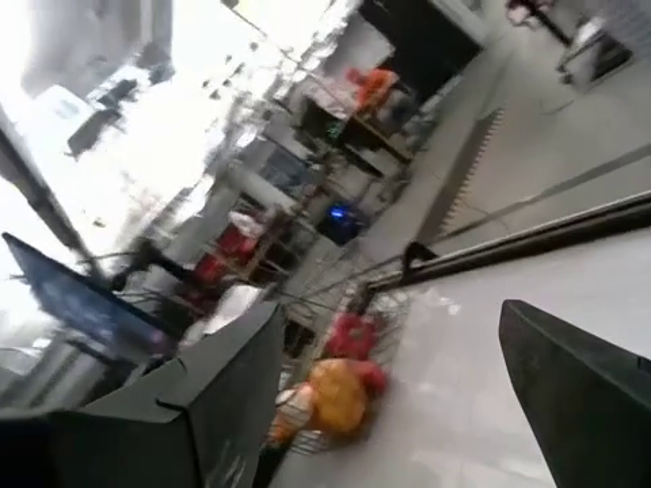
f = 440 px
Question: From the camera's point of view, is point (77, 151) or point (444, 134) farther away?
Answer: Point (444, 134).

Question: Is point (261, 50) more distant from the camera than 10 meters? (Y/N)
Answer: N.

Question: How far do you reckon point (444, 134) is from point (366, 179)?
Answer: ~1.07 meters.

